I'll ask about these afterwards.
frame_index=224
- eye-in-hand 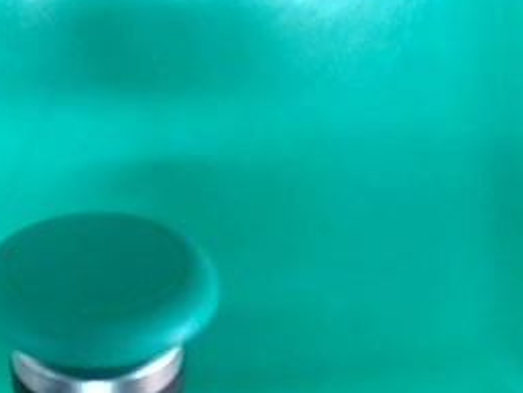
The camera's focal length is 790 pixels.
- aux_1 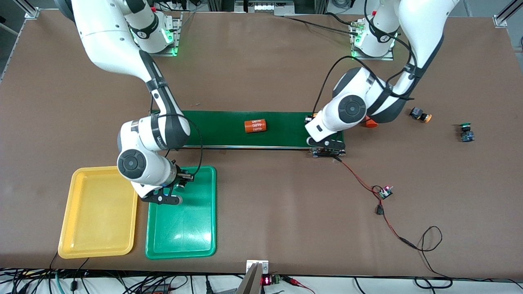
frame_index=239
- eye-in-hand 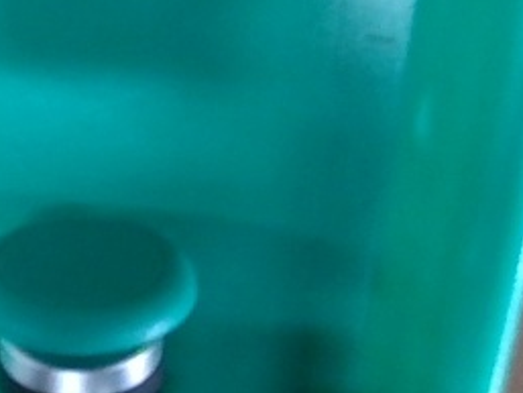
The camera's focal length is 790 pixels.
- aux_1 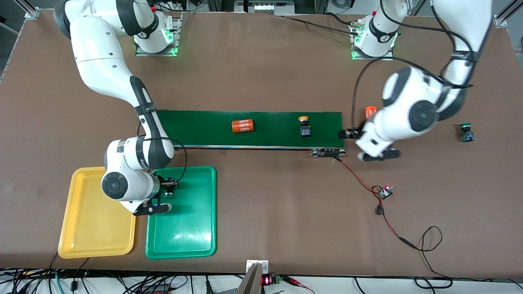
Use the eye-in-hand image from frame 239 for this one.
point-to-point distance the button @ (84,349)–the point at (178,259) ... 2.8 cm.
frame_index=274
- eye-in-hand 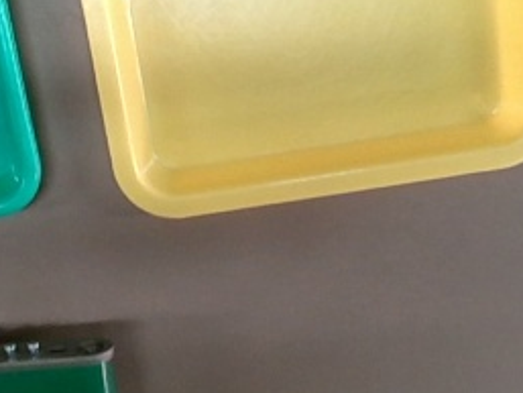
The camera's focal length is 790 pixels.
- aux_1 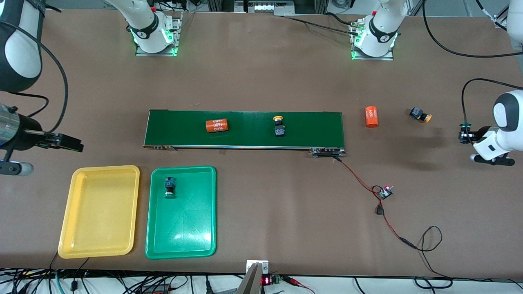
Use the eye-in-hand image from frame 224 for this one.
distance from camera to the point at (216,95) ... 21.1 cm.
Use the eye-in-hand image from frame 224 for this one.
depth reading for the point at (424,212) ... 22.5 cm.
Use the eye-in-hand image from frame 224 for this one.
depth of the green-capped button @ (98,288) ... 12.5 cm.
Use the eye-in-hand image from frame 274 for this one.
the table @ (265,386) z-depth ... 53.5 cm.
